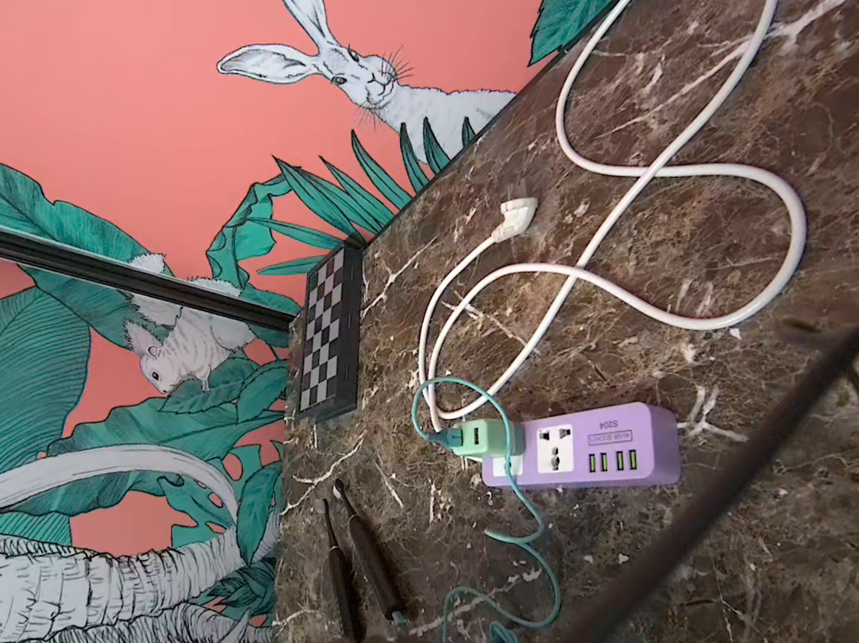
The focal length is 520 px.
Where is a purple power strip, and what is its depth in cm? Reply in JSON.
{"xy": [615, 445], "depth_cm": 36.9}
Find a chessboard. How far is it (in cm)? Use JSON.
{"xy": [334, 283], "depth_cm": 81.5}
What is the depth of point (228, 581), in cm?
88.3
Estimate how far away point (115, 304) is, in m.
0.924
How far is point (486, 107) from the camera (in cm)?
63.9
